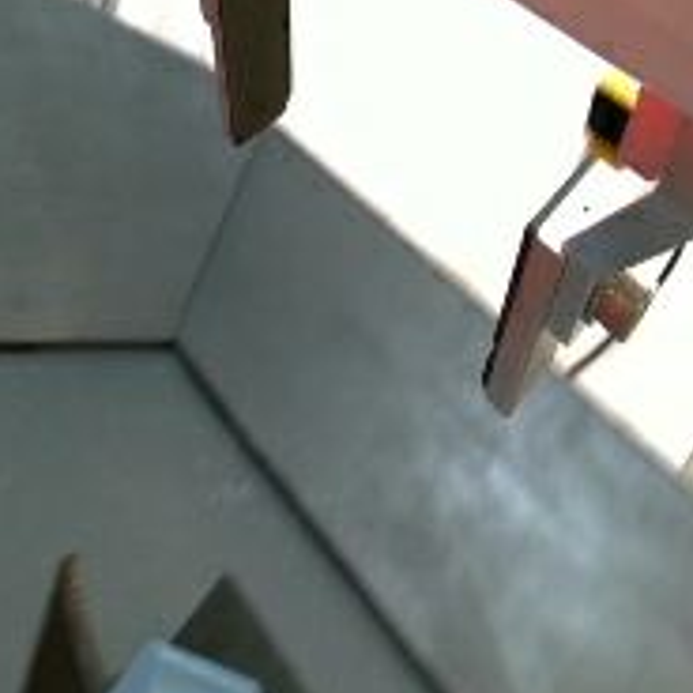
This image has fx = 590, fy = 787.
From the look of it, the surface at <288, 457> is 44.2 cm from the camera.
From the look of it, the surface at <32, 141> is 41.0 cm from the camera.
From the look of it, the surface at <242, 322> is 50.1 cm from the camera.
From the look of it, the surface at <465, 453> is 43.5 cm from the camera.
From the look of it, the surface at <551, 408> is 44.7 cm from the camera.
From the look of it, the surface at <363, 190> is 67.2 cm from the camera.
Straight-line distance, the surface at <363, 190> to the surface at <465, 453>: 31.2 cm.
In camera coordinates, the surface at <314, 175> has a depth of 57.1 cm.
